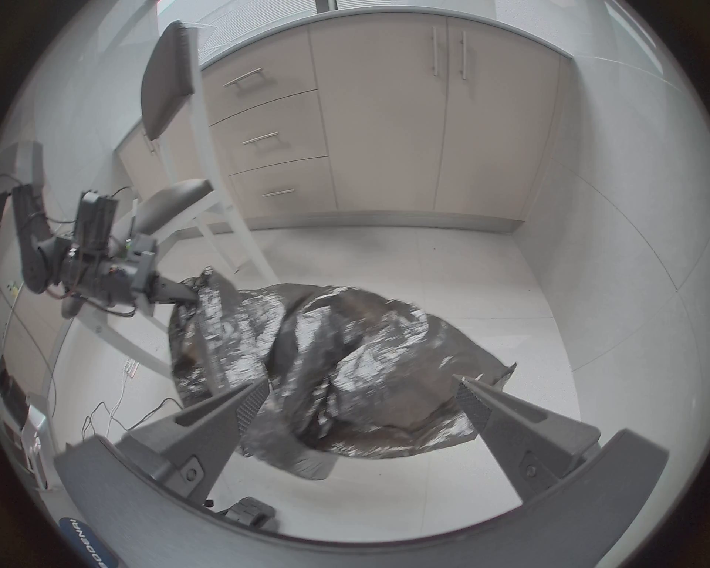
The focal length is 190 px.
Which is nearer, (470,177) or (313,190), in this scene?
(470,177)

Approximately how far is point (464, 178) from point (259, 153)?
745mm

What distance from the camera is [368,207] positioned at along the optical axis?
0.72 metres

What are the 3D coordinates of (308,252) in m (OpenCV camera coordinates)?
(-0.193, -0.137, 0.782)

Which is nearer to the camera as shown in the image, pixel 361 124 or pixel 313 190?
pixel 361 124

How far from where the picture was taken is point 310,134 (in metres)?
0.52

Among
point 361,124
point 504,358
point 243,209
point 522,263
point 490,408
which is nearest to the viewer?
point 490,408

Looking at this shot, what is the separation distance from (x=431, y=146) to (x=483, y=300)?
52.1 centimetres

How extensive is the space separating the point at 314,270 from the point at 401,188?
443 millimetres

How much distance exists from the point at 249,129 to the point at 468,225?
3.146 feet

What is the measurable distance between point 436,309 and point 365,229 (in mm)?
479

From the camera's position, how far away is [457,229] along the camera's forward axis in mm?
783

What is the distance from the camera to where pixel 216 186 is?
0.31 metres

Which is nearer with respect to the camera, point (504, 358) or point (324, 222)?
point (504, 358)

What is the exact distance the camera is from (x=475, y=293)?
1.858 ft

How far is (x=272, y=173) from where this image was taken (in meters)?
0.64

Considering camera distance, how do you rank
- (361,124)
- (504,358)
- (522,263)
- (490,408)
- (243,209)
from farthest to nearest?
(243,209) → (522,263) → (361,124) → (504,358) → (490,408)

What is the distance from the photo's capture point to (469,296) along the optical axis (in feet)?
1.84

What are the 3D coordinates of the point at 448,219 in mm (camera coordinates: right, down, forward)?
(405, -280, 754)

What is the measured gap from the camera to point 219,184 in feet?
1.01

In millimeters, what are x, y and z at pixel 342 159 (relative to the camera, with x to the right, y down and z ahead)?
(-42, -429, 587)

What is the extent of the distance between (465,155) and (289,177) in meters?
0.63

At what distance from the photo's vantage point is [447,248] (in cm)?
71.1
